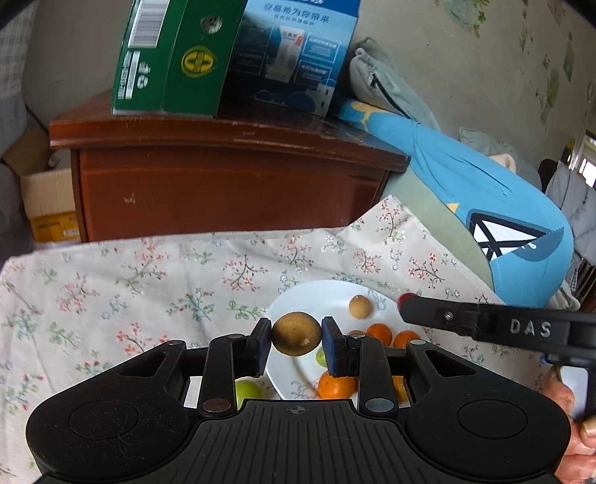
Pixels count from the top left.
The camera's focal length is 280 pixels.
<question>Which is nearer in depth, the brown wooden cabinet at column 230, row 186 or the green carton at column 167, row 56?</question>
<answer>the green carton</answer>
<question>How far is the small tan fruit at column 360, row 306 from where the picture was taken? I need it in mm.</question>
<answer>~316 millimetres</answer>
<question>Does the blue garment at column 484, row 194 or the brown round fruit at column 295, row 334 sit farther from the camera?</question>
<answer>the blue garment</answer>
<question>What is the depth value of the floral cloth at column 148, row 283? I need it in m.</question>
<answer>~0.28 metres</answer>
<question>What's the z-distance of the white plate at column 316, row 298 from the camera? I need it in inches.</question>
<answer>~13 inches</answer>
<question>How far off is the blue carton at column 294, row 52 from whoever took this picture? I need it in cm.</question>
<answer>~43 centimetres</answer>
